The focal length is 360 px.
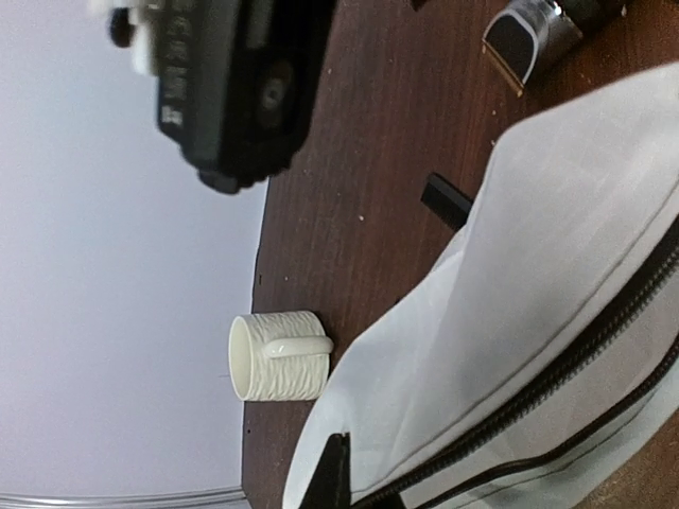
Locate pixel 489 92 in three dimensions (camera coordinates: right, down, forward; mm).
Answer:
(96, -118, 212)

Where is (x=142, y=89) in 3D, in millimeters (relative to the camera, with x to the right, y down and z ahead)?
(-330, -281, 459)

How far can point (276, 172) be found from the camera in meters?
0.085

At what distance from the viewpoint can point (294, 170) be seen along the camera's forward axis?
1.576ft

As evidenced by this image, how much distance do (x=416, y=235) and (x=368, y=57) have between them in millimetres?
216

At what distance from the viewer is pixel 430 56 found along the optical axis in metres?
0.262

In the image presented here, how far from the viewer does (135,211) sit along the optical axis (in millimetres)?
495

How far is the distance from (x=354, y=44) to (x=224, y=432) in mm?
707

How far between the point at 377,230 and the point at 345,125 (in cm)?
13.9

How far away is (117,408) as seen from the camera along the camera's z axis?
525 mm

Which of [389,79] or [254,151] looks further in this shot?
[389,79]

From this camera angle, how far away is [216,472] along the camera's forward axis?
0.647 m

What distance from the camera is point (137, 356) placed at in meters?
0.535

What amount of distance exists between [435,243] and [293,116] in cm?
19.0

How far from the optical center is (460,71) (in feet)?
0.769

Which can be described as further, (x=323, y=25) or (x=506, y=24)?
(x=506, y=24)

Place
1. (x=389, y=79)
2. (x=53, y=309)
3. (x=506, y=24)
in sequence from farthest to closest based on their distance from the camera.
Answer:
(x=53, y=309)
(x=389, y=79)
(x=506, y=24)

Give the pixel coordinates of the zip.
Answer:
[552,383]
